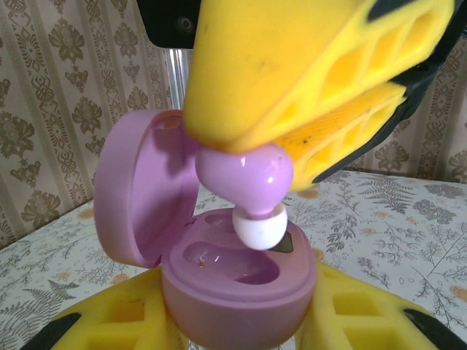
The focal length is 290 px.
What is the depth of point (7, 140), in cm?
44.2
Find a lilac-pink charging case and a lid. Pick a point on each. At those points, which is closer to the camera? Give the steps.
Lilac-pink charging case: at (234, 297), depth ≈ 5.6 cm
Lid: at (147, 187), depth ≈ 8.0 cm
Comparison: 5.6 < 8.0
Closer: lilac-pink charging case
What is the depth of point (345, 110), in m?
0.071
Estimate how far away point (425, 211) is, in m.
0.462
